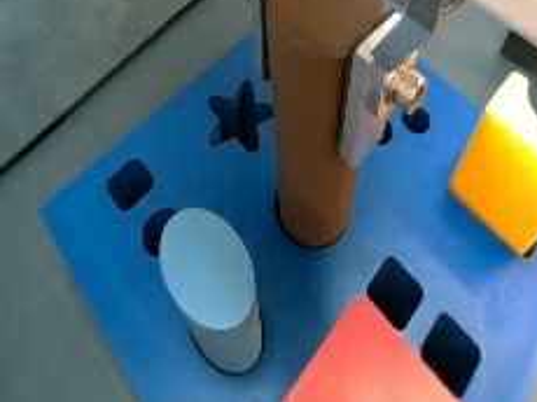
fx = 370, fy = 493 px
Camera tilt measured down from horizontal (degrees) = 60
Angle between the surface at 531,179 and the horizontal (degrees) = 89
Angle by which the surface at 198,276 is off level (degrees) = 3
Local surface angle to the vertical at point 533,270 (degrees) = 89
